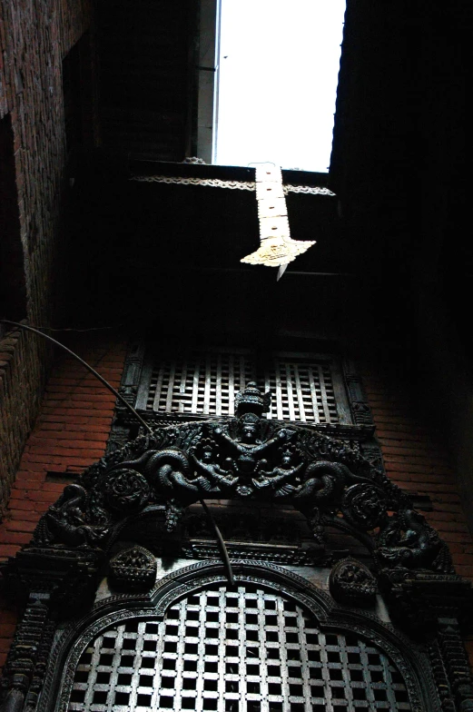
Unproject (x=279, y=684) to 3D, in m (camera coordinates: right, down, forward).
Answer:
(0.27, 2.07, 4.25)

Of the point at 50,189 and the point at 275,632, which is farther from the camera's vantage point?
the point at 50,189

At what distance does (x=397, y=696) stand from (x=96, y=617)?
202cm

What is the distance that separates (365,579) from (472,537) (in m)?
1.19

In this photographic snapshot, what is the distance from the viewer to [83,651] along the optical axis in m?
4.34

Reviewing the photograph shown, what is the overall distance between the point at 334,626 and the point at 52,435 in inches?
115

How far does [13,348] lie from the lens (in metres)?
5.25

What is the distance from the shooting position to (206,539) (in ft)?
16.9

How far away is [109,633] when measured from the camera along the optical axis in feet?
14.7

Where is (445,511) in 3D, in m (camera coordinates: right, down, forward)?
(1.77, 1.32, 5.70)

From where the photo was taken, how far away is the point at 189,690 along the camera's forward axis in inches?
164

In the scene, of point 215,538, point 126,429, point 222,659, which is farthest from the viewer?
point 126,429

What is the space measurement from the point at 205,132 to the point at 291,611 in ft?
27.0

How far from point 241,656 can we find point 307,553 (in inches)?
36.9

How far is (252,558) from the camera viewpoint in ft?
16.3

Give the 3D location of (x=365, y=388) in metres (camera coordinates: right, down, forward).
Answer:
(1.32, 0.33, 6.89)

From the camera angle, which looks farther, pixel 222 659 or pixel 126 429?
pixel 126 429

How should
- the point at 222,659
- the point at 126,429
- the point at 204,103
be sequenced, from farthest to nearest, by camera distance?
the point at 204,103 > the point at 126,429 > the point at 222,659

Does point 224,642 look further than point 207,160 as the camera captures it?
No

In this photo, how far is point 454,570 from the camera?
187 inches

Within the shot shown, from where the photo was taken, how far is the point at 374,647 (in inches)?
179

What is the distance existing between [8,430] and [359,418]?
10.5ft

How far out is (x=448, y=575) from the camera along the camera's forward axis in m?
4.68
